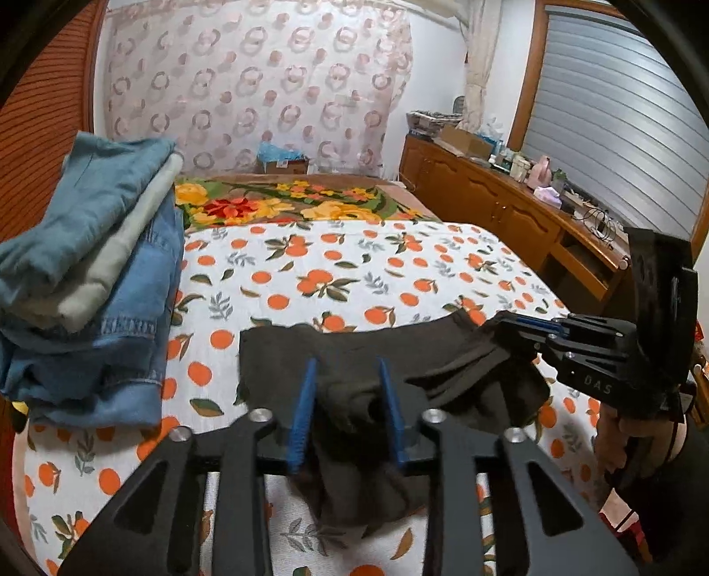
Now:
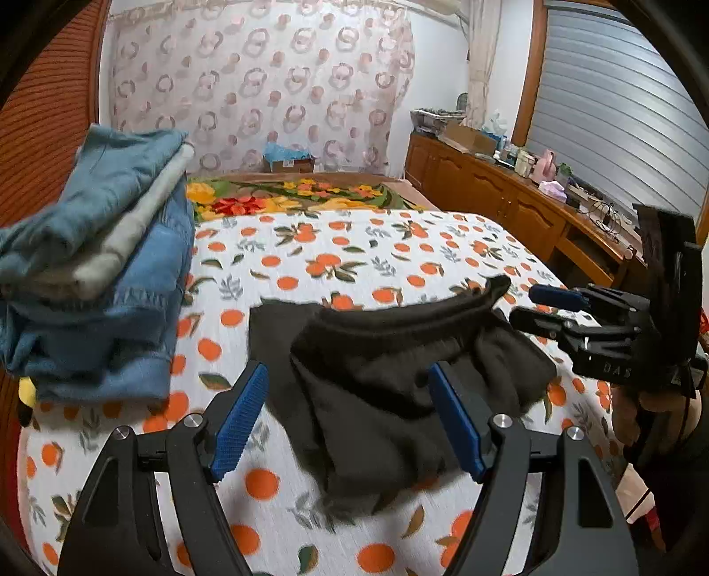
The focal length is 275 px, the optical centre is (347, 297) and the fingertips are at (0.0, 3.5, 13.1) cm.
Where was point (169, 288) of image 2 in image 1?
[158, 312]
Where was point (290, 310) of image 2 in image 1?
[280, 334]
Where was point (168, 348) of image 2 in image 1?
[158, 372]
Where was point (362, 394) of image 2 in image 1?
[351, 420]
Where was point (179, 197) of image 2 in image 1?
[167, 211]
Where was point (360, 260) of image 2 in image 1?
[352, 277]
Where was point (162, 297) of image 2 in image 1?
[150, 324]
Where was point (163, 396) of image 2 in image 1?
[155, 421]
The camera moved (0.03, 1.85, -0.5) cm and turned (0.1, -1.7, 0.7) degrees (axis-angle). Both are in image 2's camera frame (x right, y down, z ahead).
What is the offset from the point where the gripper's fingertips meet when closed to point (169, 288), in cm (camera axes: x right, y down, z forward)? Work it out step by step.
Same point in image 1: (158, 312)
Lens distortion: too large to triangulate
Depth by eye: about 16.0 cm
Right of the camera: about -12.1 cm
Down from the camera: about -0.7 cm
Offset = (right, down, depth) - fingertips = (-12.1, -0.7, 16.0) - (0.0, 3.5, 13.1) = (-12.1, -4.2, 2.9) cm
Would the fingertips close on that exact spot? no
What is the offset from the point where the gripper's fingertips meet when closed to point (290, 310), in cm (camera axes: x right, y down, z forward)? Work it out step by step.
Same point in image 1: (280, 334)
Lens distortion: small
Without the rotation = (280, 334) rotated by (-0.1, 1.7, -0.7) degrees = (289, 335)
Disparity in y = 335 - 310 = 25 px
Pixels from centre = 335 - 297 = 38 px
Depth = (focal length * move down - pixels from centre * move ahead) / disparity = (275 * 1.85 - 38 * (-0.5)) / 25 = (508.75 - (-19)) / 25 = 527.75 / 25 = 21.1 cm
Right of the camera = (x - centre x) * depth / focal length = (290 - 347) * 21.1 / 275 = -4.4 cm
Down from the camera = (y - centre y) * depth / focal length = (310 - 297) * 21.1 / 275 = 1.0 cm
Offset = (right, down, depth) - fingertips = (-4.4, 1.0, 21.1) - (0.0, 3.5, 13.1) = (-4.4, -2.5, 8.0) cm
Would the fingertips close on that exact spot? no
